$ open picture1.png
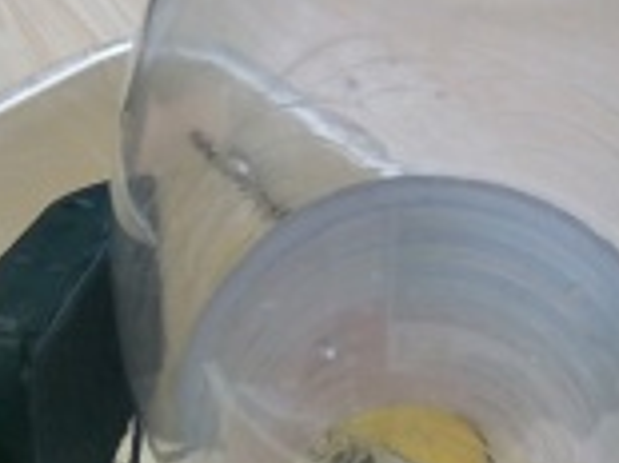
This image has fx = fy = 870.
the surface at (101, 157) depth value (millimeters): 213
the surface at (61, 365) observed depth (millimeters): 73
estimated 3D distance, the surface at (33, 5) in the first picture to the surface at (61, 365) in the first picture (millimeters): 389
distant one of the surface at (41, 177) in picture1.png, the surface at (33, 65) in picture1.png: surface at (33, 65) in picture1.png
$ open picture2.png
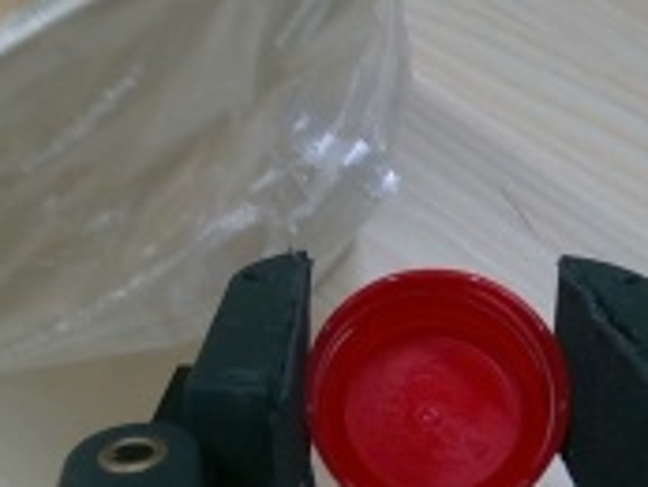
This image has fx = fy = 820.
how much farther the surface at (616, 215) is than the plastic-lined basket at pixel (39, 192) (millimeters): 143
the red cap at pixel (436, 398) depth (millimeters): 93
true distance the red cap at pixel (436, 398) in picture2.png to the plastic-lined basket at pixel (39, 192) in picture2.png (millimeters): 74
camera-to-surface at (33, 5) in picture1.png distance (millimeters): 424
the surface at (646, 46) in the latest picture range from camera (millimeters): 324
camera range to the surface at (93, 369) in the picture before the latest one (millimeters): 80
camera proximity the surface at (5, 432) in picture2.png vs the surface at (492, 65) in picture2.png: surface at (5, 432) in picture2.png
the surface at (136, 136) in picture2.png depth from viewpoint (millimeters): 139
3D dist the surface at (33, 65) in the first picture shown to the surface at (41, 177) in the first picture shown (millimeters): 215
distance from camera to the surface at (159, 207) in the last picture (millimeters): 156
